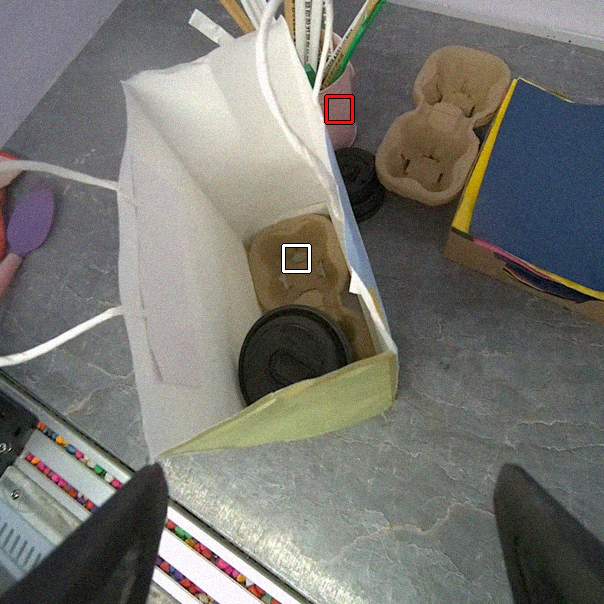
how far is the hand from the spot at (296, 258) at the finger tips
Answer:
About 0.379m.
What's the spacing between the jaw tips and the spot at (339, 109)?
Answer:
About 0.428m.
